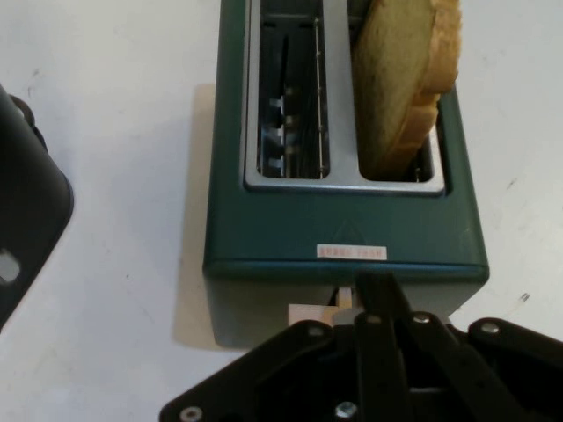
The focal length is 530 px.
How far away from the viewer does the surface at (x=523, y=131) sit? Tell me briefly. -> Seen from the camera, the surface at (x=523, y=131) lies at a depth of 45.7 centimeters.
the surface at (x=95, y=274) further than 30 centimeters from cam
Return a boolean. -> true
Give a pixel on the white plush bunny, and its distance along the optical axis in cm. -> I don't see any white plush bunny in this image.
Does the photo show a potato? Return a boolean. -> false
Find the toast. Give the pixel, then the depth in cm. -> (x=409, y=79), 24.1 centimeters
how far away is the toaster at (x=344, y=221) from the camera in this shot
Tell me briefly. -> Relative to the camera, the toaster at (x=344, y=221) sits at a depth of 23.5 centimeters.
